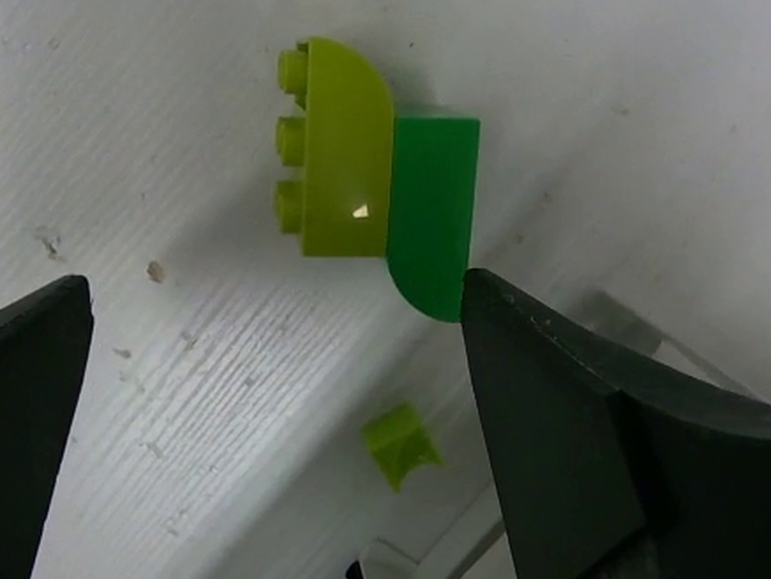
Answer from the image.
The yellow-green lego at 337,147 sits 3.3 centimeters from the gripper's fingertips.
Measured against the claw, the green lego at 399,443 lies right.
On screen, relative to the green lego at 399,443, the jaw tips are higher.
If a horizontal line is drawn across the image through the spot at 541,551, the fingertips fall above it.
